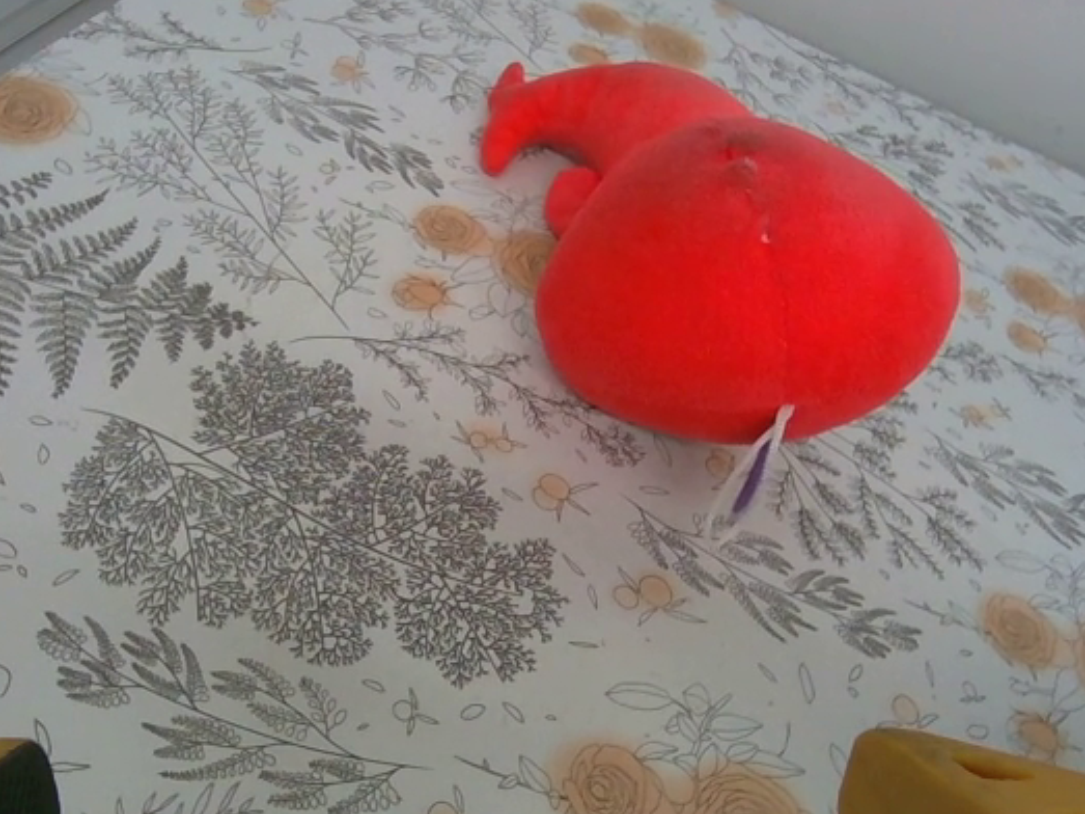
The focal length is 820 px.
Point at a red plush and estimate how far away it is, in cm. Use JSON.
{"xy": [716, 264], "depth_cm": 22.9}
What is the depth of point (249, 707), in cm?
22.4
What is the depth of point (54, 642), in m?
0.22
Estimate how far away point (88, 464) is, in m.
0.25
